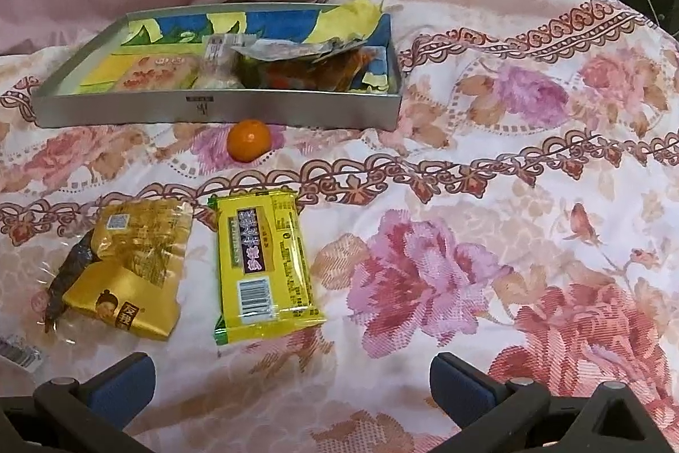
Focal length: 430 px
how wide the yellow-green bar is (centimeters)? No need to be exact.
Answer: 5 centimeters
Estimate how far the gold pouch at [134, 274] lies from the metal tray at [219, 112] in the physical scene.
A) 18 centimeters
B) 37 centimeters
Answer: A
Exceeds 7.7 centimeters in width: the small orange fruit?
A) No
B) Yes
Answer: A
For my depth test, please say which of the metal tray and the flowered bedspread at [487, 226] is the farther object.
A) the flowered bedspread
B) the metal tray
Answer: B
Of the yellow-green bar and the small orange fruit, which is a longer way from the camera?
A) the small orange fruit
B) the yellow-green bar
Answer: A
